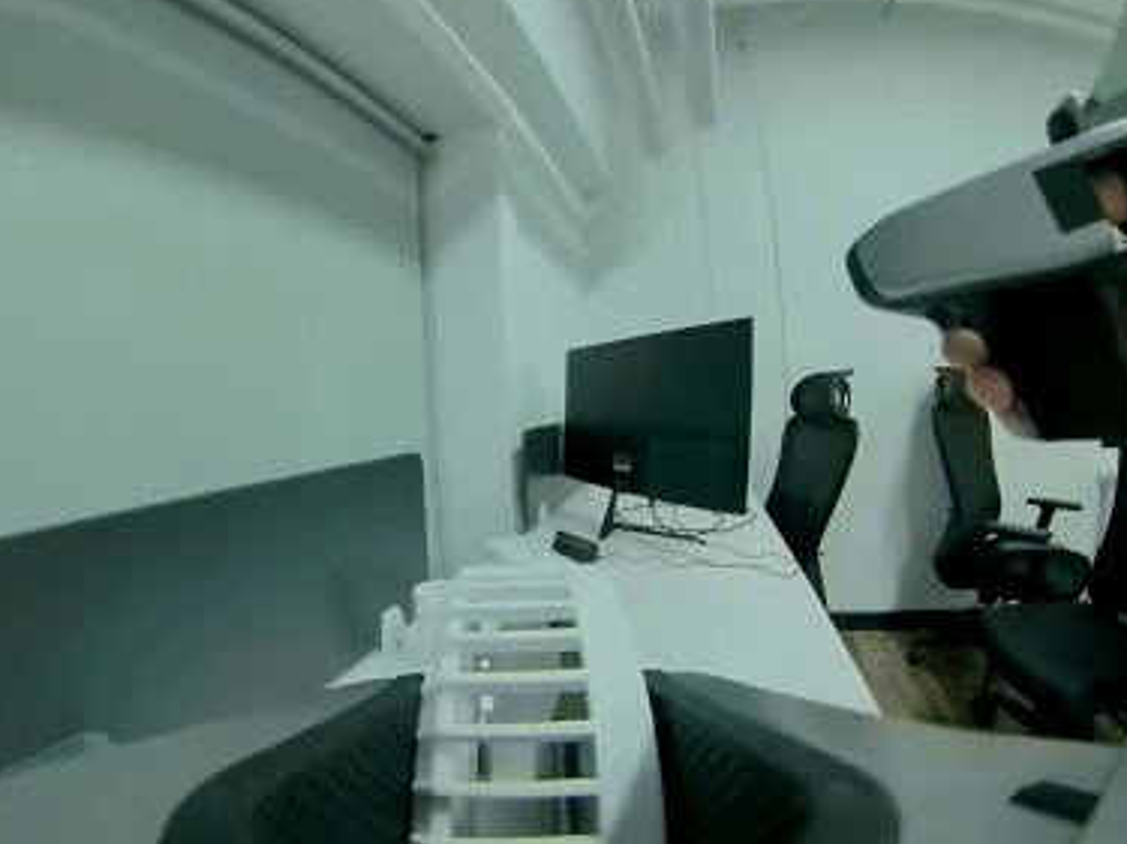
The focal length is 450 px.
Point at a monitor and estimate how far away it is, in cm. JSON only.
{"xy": [653, 409], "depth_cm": 96.7}
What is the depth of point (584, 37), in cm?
153.7
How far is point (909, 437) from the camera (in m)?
1.614
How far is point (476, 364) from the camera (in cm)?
106.9
